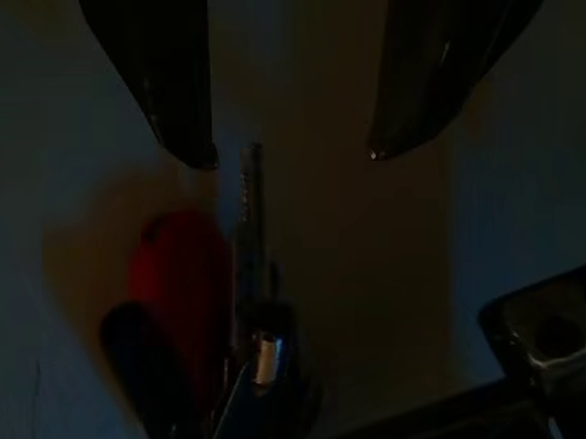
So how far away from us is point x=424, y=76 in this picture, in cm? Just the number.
8.8
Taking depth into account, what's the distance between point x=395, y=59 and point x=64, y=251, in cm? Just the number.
8.6
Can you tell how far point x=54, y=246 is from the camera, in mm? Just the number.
138
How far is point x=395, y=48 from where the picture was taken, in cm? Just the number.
9.9
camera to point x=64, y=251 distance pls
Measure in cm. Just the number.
13.9
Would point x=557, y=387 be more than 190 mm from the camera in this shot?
No.
